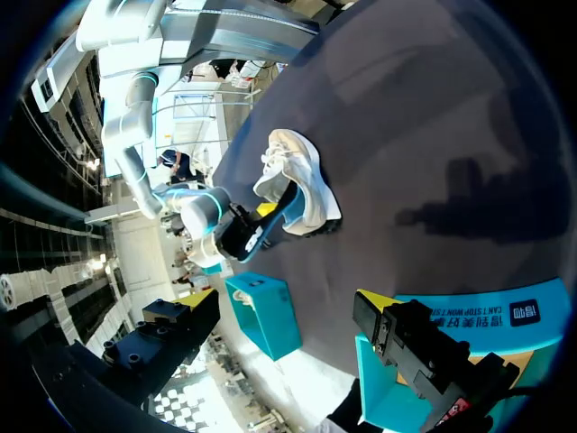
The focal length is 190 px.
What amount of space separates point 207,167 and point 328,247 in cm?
362.6

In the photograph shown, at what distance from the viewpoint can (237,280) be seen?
2.587ft

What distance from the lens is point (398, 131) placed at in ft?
0.847

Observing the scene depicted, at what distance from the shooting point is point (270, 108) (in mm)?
539

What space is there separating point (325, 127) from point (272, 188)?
182 mm

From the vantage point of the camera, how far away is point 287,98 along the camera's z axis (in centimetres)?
46.5

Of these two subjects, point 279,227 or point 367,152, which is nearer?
point 367,152

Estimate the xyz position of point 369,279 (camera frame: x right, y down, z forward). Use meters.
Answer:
(0.175, 0.124, 0.365)

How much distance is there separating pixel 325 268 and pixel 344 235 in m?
0.115

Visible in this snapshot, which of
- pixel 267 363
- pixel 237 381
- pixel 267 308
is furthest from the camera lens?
pixel 237 381

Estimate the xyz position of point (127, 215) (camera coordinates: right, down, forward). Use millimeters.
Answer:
(-5971, -211, 5302)

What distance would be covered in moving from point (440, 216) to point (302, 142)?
0.316 m

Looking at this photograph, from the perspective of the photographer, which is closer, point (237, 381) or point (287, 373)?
point (287, 373)

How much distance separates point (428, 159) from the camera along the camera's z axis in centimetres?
22.7

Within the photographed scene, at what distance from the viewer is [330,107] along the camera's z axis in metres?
0.360

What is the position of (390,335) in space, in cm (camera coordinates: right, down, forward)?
(4.9, 5.4, 6.8)

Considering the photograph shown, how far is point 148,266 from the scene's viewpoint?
5.618m

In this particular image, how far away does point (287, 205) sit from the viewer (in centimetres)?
38.5

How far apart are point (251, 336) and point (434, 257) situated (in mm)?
826

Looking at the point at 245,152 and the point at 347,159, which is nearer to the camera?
the point at 347,159

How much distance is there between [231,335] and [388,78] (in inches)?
288.68

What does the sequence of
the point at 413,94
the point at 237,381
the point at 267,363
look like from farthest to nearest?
the point at 237,381, the point at 267,363, the point at 413,94

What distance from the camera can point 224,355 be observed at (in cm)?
675.2
